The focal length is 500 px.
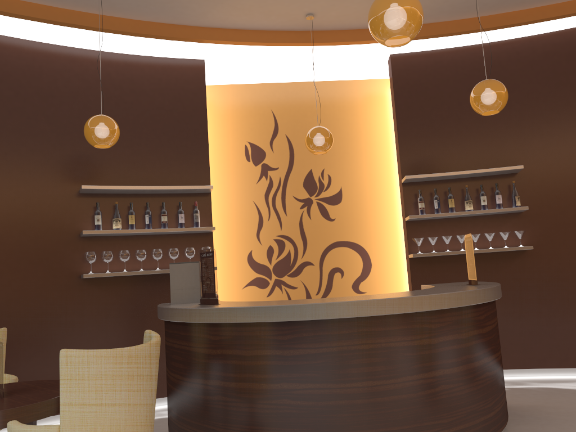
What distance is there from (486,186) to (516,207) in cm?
45

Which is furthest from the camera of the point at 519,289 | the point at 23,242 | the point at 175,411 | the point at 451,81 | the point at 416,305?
the point at 451,81

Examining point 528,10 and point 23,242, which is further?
point 528,10

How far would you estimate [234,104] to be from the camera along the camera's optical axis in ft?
21.4

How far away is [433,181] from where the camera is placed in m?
5.74

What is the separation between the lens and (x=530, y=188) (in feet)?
18.2

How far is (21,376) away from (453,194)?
481 cm

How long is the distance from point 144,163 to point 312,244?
7.55ft

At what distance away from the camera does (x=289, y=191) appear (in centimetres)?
643

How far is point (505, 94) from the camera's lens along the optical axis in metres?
4.04

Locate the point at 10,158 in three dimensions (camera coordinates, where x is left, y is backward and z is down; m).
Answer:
(2.67, -4.81, -0.55)

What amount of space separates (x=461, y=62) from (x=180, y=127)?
3346mm

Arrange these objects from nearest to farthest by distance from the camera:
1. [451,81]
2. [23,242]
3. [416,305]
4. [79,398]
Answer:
[79,398], [416,305], [23,242], [451,81]

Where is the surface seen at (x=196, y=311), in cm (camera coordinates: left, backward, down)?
(62, -338, 65)

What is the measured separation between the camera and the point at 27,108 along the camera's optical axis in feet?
16.3

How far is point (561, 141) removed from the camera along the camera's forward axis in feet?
18.1

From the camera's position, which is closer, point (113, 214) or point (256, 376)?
point (256, 376)

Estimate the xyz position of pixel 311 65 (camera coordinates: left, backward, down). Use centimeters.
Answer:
(-30, -631, -190)

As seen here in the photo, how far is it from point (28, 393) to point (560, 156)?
18.0 ft

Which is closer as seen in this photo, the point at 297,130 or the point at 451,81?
the point at 451,81

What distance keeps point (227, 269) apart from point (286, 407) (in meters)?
3.33

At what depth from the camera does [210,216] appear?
5.54 m

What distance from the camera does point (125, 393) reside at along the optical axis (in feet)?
7.84
